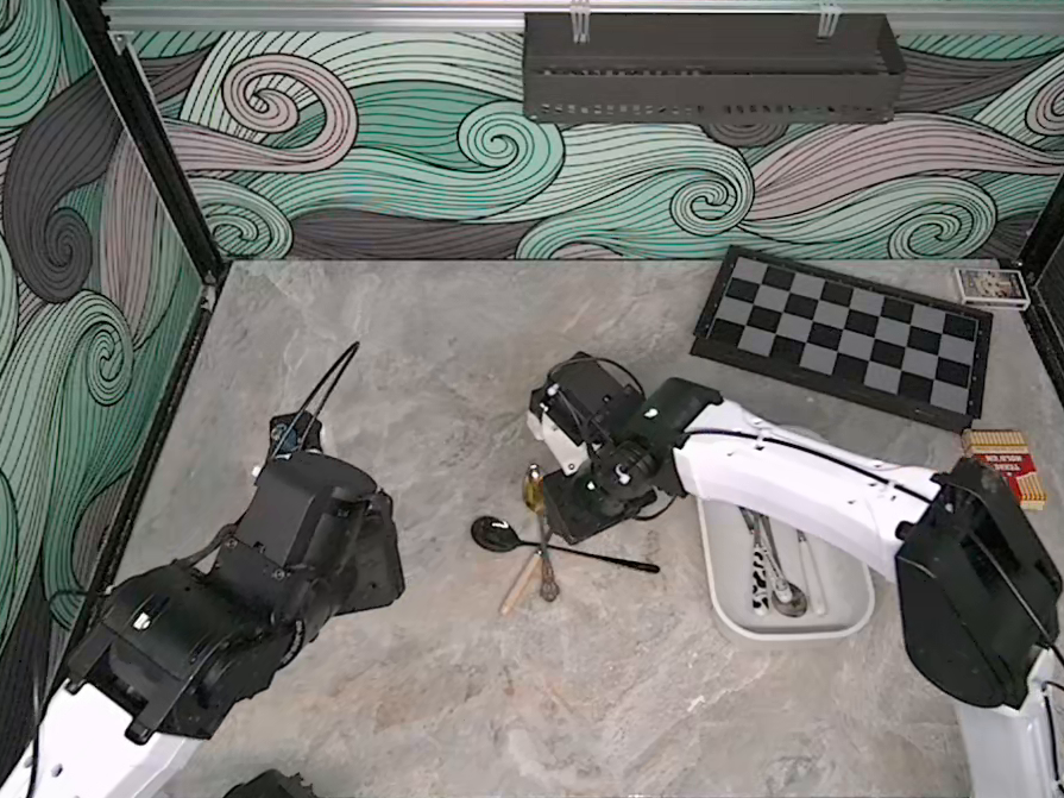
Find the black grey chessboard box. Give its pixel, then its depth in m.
(794, 321), 1.124 m
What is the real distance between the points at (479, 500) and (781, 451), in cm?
49.5
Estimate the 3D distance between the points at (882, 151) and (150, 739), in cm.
103.6
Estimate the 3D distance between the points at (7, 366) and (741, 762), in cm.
80.4
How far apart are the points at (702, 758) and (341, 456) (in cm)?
52.2
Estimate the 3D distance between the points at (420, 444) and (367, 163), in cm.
39.1
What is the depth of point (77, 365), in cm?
96.2
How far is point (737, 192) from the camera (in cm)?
120.0
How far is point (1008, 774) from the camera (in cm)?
59.3
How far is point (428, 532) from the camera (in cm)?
97.0
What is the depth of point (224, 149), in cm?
114.3
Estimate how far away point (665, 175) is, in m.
1.177
